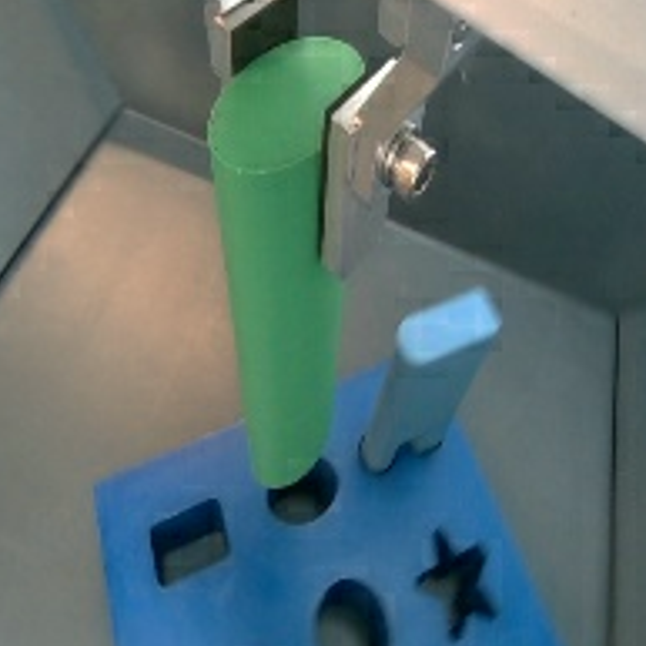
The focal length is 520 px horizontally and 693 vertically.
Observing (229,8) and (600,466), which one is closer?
(229,8)

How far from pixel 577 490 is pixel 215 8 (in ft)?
1.247

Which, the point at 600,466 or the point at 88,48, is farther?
the point at 88,48

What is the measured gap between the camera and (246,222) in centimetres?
12.4

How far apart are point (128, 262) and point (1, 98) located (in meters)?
0.156

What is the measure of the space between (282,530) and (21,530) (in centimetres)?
18.0

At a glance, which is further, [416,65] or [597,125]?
[597,125]

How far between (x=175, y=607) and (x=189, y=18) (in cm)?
36.2

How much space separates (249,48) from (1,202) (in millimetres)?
387

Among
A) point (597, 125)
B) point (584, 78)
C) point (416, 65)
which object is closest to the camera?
point (584, 78)

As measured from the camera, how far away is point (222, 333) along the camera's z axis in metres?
0.419

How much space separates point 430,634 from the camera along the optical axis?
298 mm

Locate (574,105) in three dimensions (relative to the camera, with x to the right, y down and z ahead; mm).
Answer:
(186, -122, 399)

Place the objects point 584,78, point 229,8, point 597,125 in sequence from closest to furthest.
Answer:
point 584,78 → point 229,8 → point 597,125

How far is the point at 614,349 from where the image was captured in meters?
0.459

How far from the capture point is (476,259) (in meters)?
0.483

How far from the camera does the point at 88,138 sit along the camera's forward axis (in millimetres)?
482

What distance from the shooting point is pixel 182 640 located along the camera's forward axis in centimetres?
27.9

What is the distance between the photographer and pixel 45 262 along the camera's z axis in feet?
1.394

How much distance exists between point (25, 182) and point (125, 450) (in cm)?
21.1

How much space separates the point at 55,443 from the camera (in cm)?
36.3

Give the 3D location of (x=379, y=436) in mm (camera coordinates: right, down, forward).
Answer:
(32, 49, 307)

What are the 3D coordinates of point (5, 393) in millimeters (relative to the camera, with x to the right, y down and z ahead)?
(-239, 40, 373)
